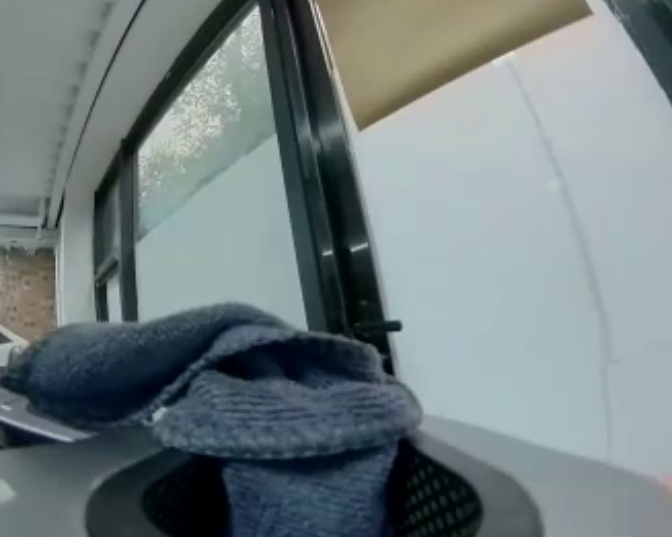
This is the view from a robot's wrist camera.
How far does the camera sit from the surface at (463, 159)? Use a full sentence.
From the lens, the surface at (463, 159) is about 59.0 centimeters away.

Relative to the camera, is the surface at (105, 48) nearer than the surface at (91, 186)? Return a boolean.
True

Which object, the surface at (225, 297) or the surface at (177, 227), has more distance to the camera? Use a full sentence.
Comparing the surface at (225, 297) with the surface at (177, 227), the object at greater depth is the surface at (177, 227).

Tell me if the surface at (222, 33) is beyond 50 centimeters from the camera. Return a boolean.
True

